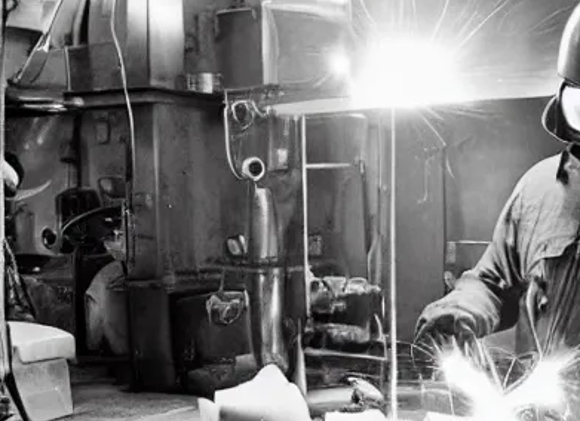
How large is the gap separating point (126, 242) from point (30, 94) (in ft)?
2.85

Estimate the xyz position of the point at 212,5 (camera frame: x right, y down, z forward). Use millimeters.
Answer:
(-394, -1052, 4513)

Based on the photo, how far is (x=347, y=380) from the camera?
404 cm

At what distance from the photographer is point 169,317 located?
412cm

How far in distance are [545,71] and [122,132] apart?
2.11 m

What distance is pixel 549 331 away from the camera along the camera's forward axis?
3.51 metres

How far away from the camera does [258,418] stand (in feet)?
9.84

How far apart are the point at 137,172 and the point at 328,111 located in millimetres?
943

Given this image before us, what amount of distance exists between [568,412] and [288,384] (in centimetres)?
109

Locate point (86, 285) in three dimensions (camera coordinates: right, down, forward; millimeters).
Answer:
(-1023, 376, 4581)

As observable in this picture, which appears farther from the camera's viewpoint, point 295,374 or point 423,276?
point 423,276

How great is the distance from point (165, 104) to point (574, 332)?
6.95ft

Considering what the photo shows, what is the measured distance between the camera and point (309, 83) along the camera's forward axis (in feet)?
13.1

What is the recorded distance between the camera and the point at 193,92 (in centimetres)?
429

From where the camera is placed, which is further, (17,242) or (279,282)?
(17,242)

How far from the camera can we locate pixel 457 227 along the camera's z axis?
14.7 ft

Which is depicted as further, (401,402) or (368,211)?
(368,211)

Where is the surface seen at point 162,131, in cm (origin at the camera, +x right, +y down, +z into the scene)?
(-60, -37, 419)

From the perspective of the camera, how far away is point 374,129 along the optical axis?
182 inches

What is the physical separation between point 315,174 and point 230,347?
113 centimetres

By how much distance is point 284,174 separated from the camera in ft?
13.3
